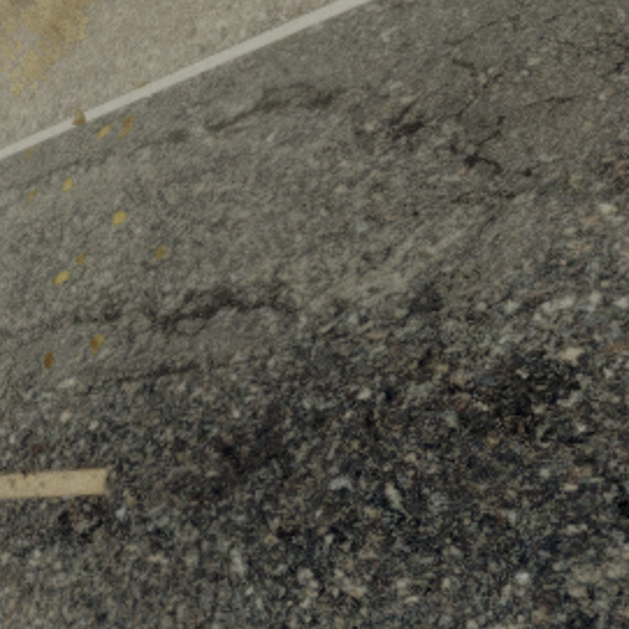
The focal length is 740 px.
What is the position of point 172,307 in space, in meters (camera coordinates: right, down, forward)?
(-0.99, -0.02, 5.12)

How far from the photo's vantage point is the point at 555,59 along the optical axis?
468cm

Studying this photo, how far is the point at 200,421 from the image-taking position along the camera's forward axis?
14.7ft

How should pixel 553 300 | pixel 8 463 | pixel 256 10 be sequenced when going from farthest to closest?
pixel 256 10 > pixel 8 463 > pixel 553 300

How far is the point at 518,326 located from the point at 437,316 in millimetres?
430

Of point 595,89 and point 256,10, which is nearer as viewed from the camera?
point 595,89

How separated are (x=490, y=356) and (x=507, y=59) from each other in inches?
77.2

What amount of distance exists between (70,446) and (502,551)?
298 cm

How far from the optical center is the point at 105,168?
21.0 feet

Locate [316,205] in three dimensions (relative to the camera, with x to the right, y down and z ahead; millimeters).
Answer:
(-19, -651, 4968)

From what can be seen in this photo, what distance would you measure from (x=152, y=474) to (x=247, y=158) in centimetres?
240

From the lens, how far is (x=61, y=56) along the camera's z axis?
818 centimetres

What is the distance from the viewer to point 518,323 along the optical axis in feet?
12.7

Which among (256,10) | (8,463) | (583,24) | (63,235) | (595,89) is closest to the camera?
(595,89)

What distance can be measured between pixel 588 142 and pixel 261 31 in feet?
10.5

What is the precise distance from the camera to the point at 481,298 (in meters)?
4.05

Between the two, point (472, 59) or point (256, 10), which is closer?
point (472, 59)

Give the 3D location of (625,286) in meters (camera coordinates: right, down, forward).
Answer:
(1.41, -0.09, 3.74)

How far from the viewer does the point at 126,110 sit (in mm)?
6749

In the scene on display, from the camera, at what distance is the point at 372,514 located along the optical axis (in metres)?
3.69

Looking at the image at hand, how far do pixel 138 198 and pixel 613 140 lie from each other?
11.1 ft

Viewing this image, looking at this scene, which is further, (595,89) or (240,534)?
(595,89)

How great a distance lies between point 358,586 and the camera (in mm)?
3530
